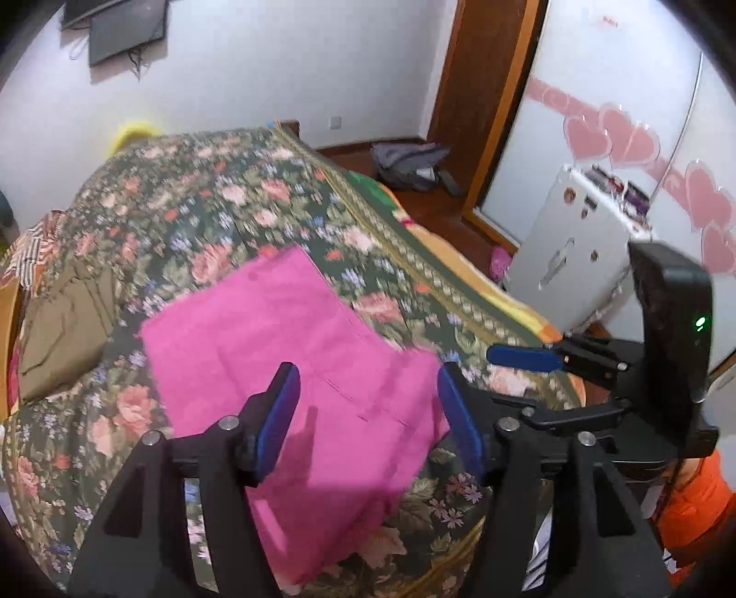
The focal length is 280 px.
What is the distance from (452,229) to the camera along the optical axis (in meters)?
1.378

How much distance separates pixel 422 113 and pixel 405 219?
2079 millimetres

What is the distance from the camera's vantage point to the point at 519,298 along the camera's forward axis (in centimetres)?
97.2

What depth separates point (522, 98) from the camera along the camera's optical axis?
2.841 feet

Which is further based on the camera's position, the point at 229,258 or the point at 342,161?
the point at 342,161

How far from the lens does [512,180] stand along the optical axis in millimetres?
1133

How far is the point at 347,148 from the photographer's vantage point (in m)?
1.859

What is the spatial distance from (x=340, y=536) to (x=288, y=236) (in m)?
0.355

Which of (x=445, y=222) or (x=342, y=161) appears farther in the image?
(x=342, y=161)

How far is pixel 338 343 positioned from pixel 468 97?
85.00 inches

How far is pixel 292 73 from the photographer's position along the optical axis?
1.190 meters

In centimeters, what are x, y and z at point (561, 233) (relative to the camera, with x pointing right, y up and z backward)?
(61.0, 19.9, -73.3)

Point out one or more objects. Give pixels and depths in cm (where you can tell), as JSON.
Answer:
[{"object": "striped garment", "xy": [37, 248]}, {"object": "white cabinet", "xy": [570, 257], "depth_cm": 71.7}, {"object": "floral bedspread", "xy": [221, 202], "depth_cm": 36.3}, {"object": "pink pants", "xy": [330, 345], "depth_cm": 21.4}]

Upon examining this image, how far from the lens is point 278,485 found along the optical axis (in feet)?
0.428

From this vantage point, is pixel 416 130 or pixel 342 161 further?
pixel 416 130

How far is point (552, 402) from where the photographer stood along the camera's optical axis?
250 millimetres

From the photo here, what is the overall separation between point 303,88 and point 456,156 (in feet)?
4.115

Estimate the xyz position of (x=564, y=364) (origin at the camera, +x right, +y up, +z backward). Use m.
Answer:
(0.138, -0.048, -0.162)
